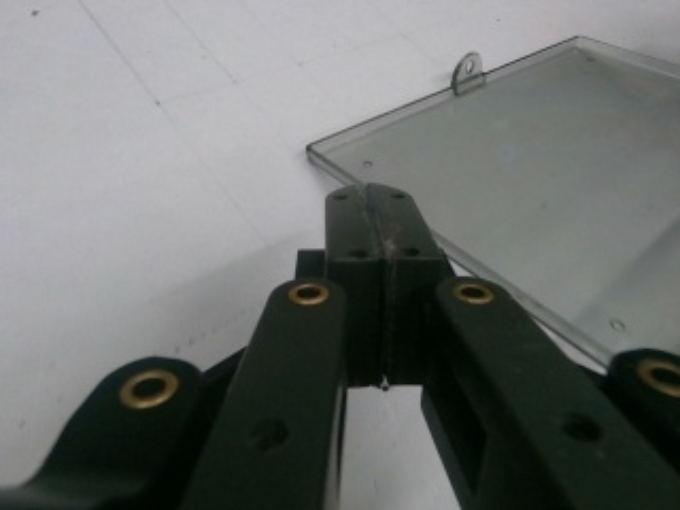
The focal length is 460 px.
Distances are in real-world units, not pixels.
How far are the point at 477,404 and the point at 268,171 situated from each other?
11.4cm

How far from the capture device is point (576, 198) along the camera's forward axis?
183 mm

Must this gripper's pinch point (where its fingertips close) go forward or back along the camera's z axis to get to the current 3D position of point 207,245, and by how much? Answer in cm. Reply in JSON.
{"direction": "forward", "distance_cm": 2.9}

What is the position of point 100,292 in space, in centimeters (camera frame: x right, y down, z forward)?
(-6.4, 1.0, 12.2)

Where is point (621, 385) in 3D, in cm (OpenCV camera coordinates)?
(3.7, 1.7, 6.0)

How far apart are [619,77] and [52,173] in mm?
266

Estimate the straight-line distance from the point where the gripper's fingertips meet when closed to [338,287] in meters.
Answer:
0.029

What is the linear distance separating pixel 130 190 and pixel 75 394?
2.42 inches

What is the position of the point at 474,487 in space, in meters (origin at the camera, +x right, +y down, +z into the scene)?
(0.020, 0.034, 0.068)

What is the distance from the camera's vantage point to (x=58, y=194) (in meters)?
0.134

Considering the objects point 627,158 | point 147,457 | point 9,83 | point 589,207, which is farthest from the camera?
point 627,158

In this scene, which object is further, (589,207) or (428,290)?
(589,207)

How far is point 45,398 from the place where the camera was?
106 mm

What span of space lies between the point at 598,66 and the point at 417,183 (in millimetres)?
150

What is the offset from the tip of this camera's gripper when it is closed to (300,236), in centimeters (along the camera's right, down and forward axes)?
(-1.7, -0.1, 3.7)

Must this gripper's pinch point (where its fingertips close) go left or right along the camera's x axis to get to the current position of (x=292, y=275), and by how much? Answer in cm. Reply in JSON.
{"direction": "left", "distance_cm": 1.9}

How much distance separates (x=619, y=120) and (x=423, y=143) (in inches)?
4.36

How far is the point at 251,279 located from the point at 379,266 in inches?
2.29

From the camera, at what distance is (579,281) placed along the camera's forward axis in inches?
6.34

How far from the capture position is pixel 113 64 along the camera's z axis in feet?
0.542

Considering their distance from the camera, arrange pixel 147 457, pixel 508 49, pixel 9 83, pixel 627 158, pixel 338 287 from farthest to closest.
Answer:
pixel 508 49 > pixel 627 158 > pixel 9 83 > pixel 338 287 > pixel 147 457

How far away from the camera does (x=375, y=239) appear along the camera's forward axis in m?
0.093

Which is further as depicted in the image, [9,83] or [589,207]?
[589,207]

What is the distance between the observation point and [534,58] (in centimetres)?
23.2

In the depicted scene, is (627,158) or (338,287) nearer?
(338,287)

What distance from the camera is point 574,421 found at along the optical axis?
5.3 centimetres

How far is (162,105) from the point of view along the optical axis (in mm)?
161
